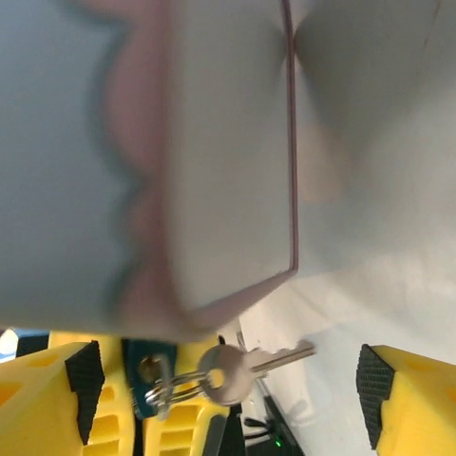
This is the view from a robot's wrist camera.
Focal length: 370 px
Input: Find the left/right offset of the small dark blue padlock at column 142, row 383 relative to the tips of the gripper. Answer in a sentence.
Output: The side offset from the fingertips to the small dark blue padlock at column 142, row 383 works out to 2.2 centimetres to the left.
